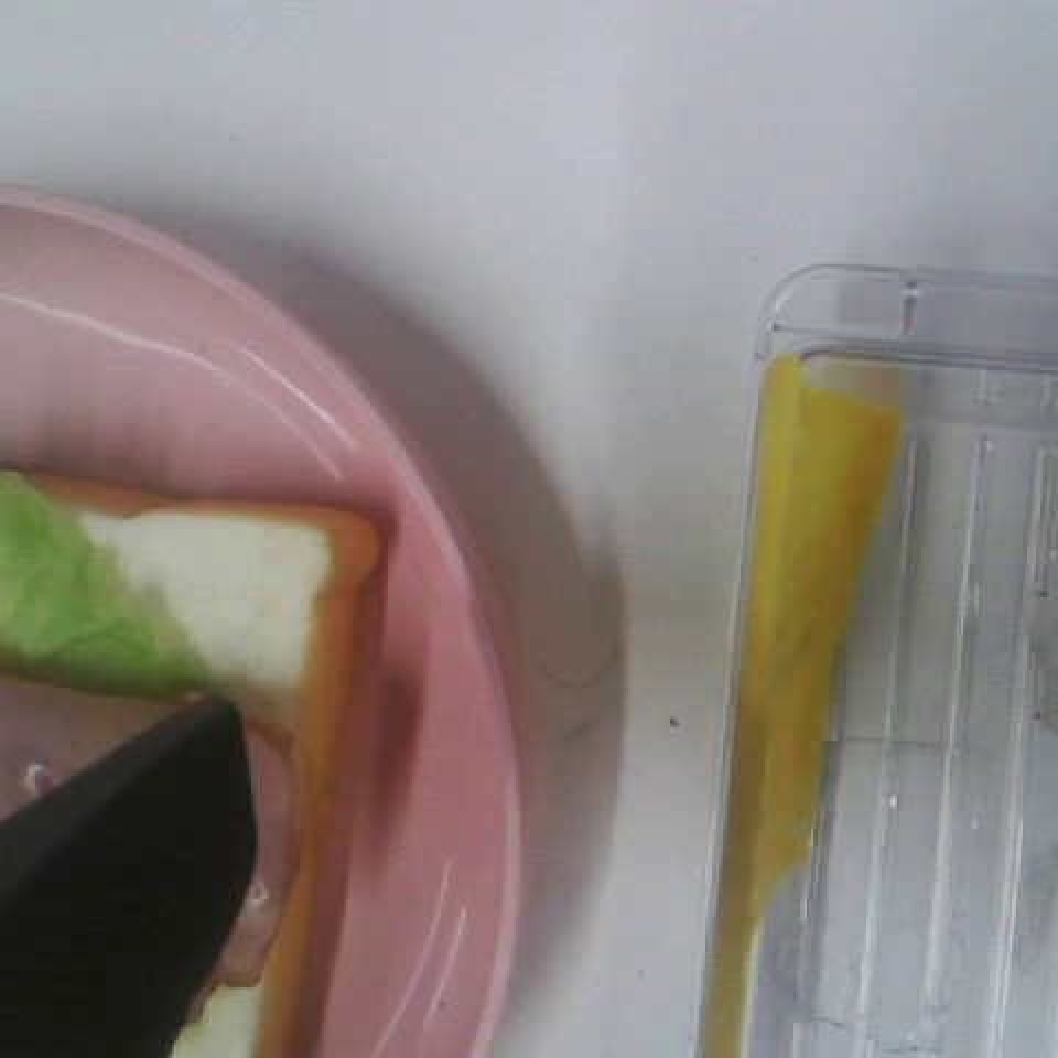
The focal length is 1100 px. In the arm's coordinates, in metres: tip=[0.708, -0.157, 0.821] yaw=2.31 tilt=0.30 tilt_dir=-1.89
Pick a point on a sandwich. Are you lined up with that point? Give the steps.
Sandwich: pixel (120, 605)
Spot straight below the gripper: (727, 609)
Offset right in the image ≈ -0.101 m
Offset up in the image ≈ 0.004 m
Image right, in the arm's axes = (cos(yaw), sin(yaw)) = (cos(2.31), sin(2.31)) = (-0.674, 0.739)
Image up, in the arm's axes = (-sin(yaw), cos(yaw)) = (-0.739, -0.674)
Move = offset right × image right + offset up × image up = -0.101 × (-0.674, 0.739) + 0.004 × (-0.739, -0.674) = (0.065, -0.077) m
Target = tip + move = (0.708, -0.157) + (0.065, -0.077) = (0.773, -0.234) m
Distance to move = √(0.065² + (-0.077)²) = 0.101 m
Lined up (within 0.02 m)? 0.101 ≥ 0.02, so no
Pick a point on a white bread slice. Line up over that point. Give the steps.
White bread slice: pixel (261, 583)
Spot straight below the gripper: (727, 609)
Offset right in the image ≈ -0.078 m
Offset up in the image ≈ 0.008 m
Image right, in the arm's axes = (cos(yaw), sin(yaw)) = (cos(2.31), sin(2.31)) = (-0.674, 0.739)
Image up, in the arm's axes = (-sin(yaw), cos(yaw)) = (-0.739, -0.674)
Move = offset right × image right + offset up × image up = -0.078 × (-0.674, 0.739) + 0.008 × (-0.739, -0.674) = (0.047, -0.063) m
Target = tip + move = (0.708, -0.157) + (0.047, -0.063) = (0.755, -0.220) m
Distance to move = √(0.047² + (-0.063)²) = 0.079 m
Lined up already (within 0.02 m)? 0.079 ≥ 0.02, so no
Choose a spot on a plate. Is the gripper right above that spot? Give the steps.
Plate: pixel (128, 364)
Spot straight below the gripper: (727, 609)
Offset right in the image ≈ -0.112 m
Offset up in the image ≈ 0.044 m
Image right, in the arm's axes = (cos(yaw), sin(yaw)) = (cos(2.31), sin(2.31)) = (-0.674, 0.739)
Image up, in the arm's axes = (-sin(yaw), cos(yaw)) = (-0.739, -0.674)
Move = offset right × image right + offset up × image up = -0.112 × (-0.674, 0.739) + 0.044 × (-0.739, -0.674) = (0.043, -0.112) m
Target = tip + move = (0.708, -0.157) + (0.043, -0.112) = (0.751, -0.269) m
Distance to move = √(0.043² + (-0.112)²) = 0.120 m
Lined up (within 0.02 m)? 0.120 ≥ 0.02, so no
